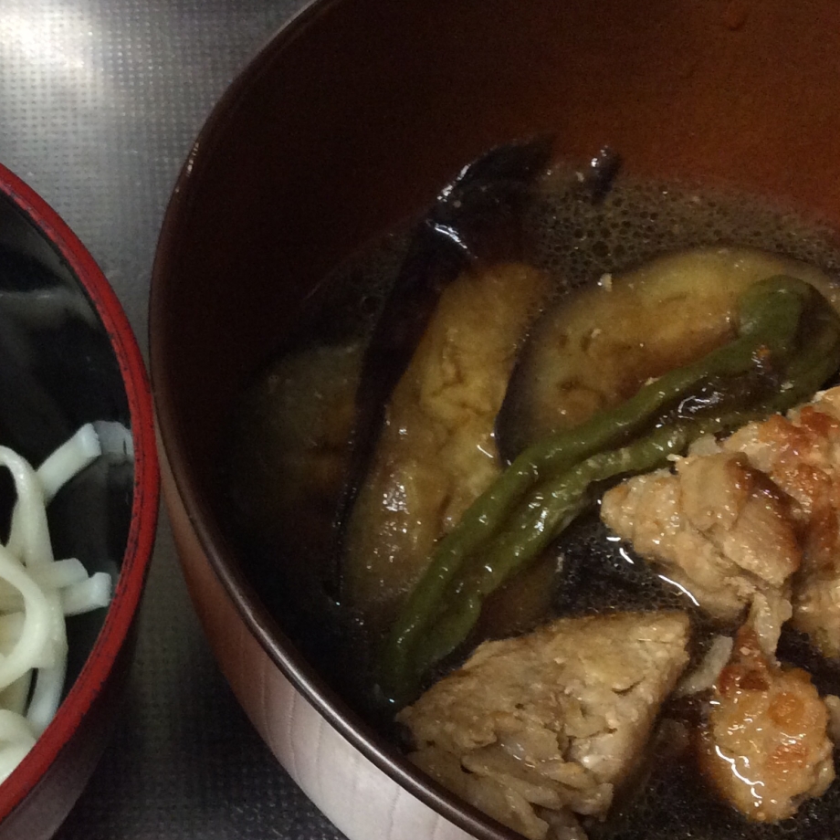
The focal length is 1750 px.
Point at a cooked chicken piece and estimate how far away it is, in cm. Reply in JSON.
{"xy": [824, 501], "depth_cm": 19.9}
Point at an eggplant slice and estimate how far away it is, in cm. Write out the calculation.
Pixel: (650, 333)
Opposite edges: (504, 399), (825, 275)
Size in the image = √((825 - 504)² + (399 - 275)²) = 344 px
Actual size ≈ 4.3 cm
Depth = focal length · actual size / size in the image = 1750 · 4.3 / 344 = 21.9 cm
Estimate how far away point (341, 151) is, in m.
0.22
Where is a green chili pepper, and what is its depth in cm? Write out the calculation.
Pixel: (599, 461)
Opposite edges: (380, 662), (822, 297)
Size in the image = √((822 - 380)² + (662 - 297)²) = 573 px
Actual size ≈ 6.6 cm
Depth = focal length · actual size / size in the image = 1750 · 6.6 / 573 = 20.2 cm
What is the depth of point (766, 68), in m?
0.22
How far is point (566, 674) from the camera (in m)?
0.19
